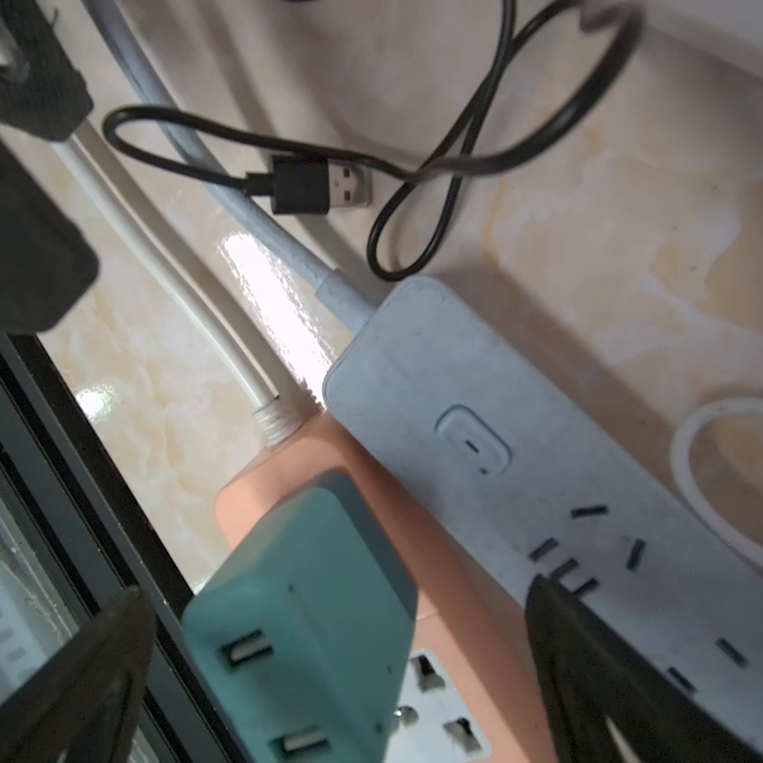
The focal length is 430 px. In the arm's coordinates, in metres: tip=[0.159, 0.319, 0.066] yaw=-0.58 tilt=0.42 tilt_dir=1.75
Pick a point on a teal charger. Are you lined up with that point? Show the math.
Teal charger: at (298, 624)
Spot straight below the gripper: (341, 614)
Offset right in the image ≈ -0.002 m
Offset up in the image ≈ 0.012 m (measured parallel to the ground, though from here the point appears below the landing spot)
Image right, in the arm's axes = (cos(yaw), sin(yaw)) = (cos(-0.58), sin(-0.58)) = (0.836, -0.548)
Image up, in the arm's axes = (-sin(yaw), cos(yaw)) = (0.548, 0.836)
Move = offset right * image right + offset up * image up = -0.002 * (0.836, -0.548) + 0.012 * (0.548, 0.836) = (0.005, 0.011) m
Target = tip + move = (0.159, 0.319) + (0.005, 0.011) = (0.164, 0.330) m
Length of the move = sqrt(0.005^2 + 0.011^2) = 0.012 m
Lined up (within 0.02 m)? 0.012 < 0.02, so yes
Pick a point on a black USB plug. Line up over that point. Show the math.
Black USB plug: at (307, 186)
Spot straight below the gripper: (341, 614)
Offset right in the image ≈ -0.021 m
Offset up in the image ≈ 0.094 m
Image right, in the arm's axes = (cos(yaw), sin(yaw)) = (cos(-0.58), sin(-0.58)) = (0.836, -0.548)
Image up, in the arm's axes = (-sin(yaw), cos(yaw)) = (0.548, 0.836)
Move = offset right * image right + offset up * image up = -0.021 * (0.836, -0.548) + 0.094 * (0.548, 0.836) = (0.034, 0.090) m
Target = tip + move = (0.159, 0.319) + (0.034, 0.090) = (0.193, 0.409) m
Length of the move = sqrt(0.034^2 + 0.090^2) = 0.096 m
Lined up to begin with (within 0.02 m)? 0.096 >= 0.02, so no
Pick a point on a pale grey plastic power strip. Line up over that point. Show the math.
Pale grey plastic power strip: at (523, 478)
Spot straight below the gripper: (341, 614)
Offset right in the image ≈ 0.038 m
Offset up in the image ≈ 0.025 m
Image right, in the arm's axes = (cos(yaw), sin(yaw)) = (cos(-0.58), sin(-0.58)) = (0.836, -0.548)
Image up, in the arm's axes = (-sin(yaw), cos(yaw)) = (0.548, 0.836)
Move = offset right * image right + offset up * image up = 0.038 * (0.836, -0.548) + 0.025 * (0.548, 0.836) = (0.045, 0.000) m
Target = tip + move = (0.159, 0.319) + (0.045, 0.000) = (0.204, 0.319) m
Length of the move = sqrt(0.045^2 + 0.000^2) = 0.045 m
Lined up to begin with (within 0.02 m)? 0.045 >= 0.02, so no
